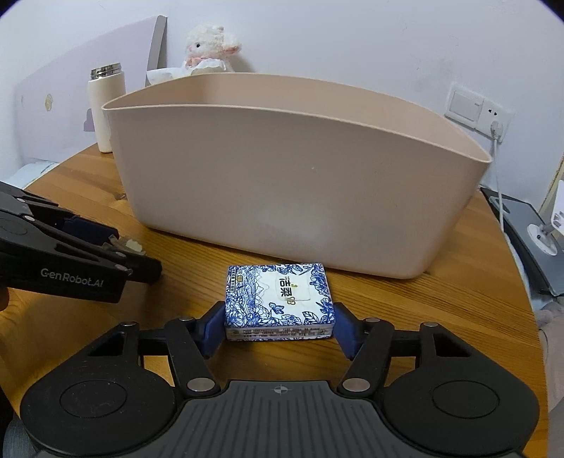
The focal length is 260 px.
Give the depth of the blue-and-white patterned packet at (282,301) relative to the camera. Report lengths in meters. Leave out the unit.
0.135
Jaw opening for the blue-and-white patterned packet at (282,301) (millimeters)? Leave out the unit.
55
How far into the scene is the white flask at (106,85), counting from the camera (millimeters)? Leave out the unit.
286
